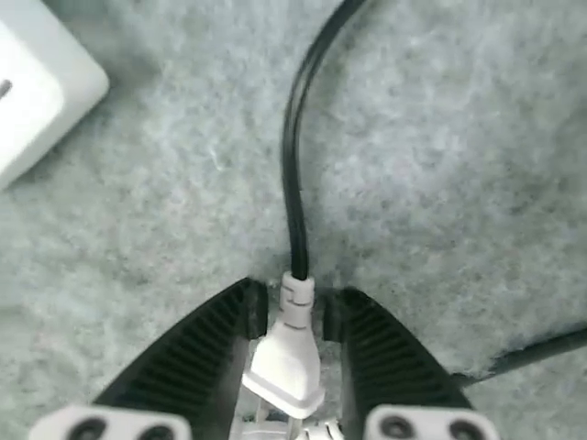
[request] What depth would a depth sensor at the camera report for the white two-prong plug located at (285, 362)? I need it in cm. Use a full sentence.
[reply] The estimated depth of the white two-prong plug located at (285, 362) from the camera is 12.6 centimeters.
[request] Where along the depth axis is the white outlet block located at (37, 87), counting from the camera? I need it in cm. Use a full sentence.
[reply] From the viewpoint of this photo, the white outlet block located at (37, 87) is 10.1 centimeters away.
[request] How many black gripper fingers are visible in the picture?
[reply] There are two black gripper fingers visible.
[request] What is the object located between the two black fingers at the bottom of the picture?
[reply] It is a white electrical plug.
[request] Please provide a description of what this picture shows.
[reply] A gripper with two black, ridged fingers holds a white plug attached to a black cord above a mottled grey surface, with part of a white block visible nearby.
